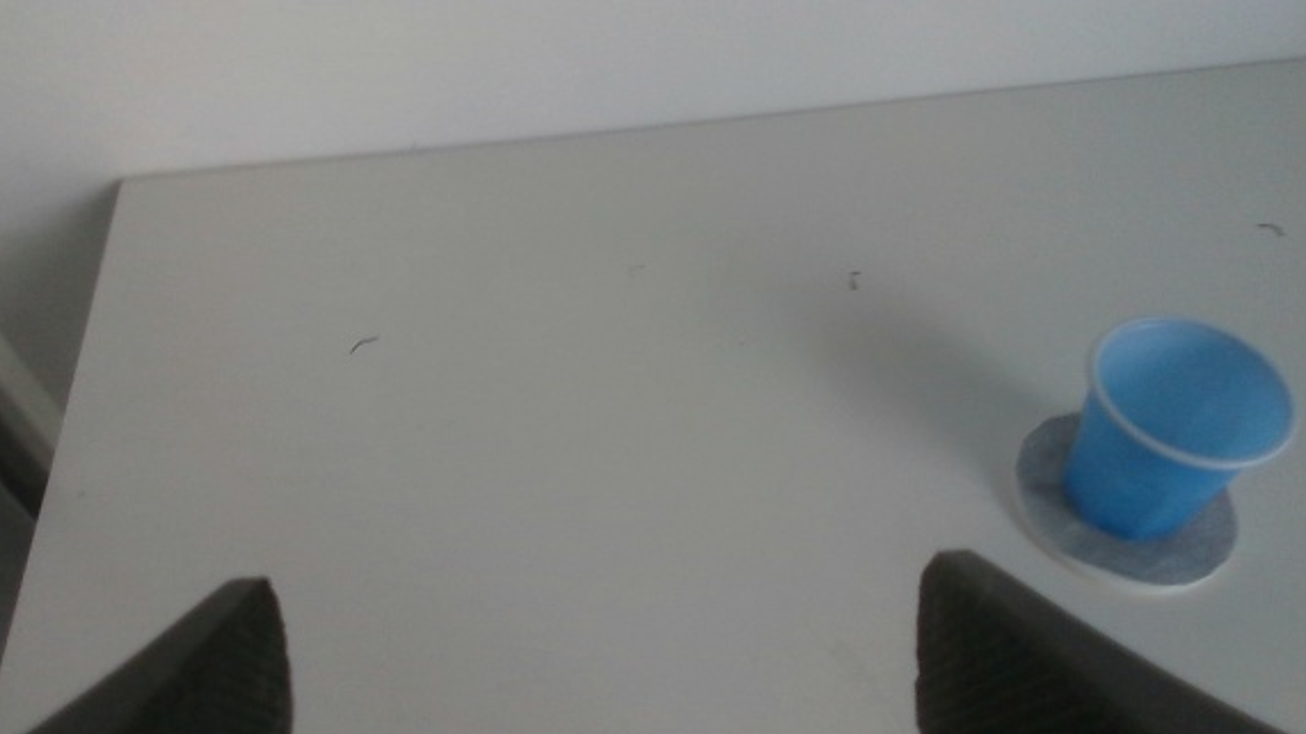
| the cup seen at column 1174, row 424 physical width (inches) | 3 |
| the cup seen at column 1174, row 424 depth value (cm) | 40 |
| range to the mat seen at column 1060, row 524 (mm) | 431 |
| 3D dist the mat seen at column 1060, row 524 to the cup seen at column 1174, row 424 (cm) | 6 |
